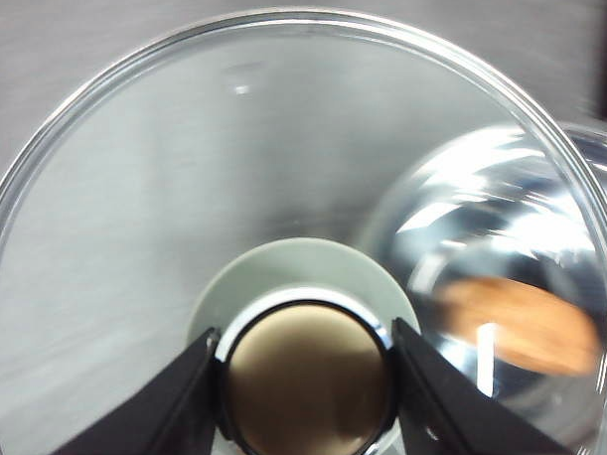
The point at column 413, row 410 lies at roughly 0.089 metres from the camera.
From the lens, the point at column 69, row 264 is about 0.406 metres away.
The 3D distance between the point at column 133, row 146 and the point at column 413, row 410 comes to 0.398 metres.
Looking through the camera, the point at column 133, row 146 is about 0.426 metres away.
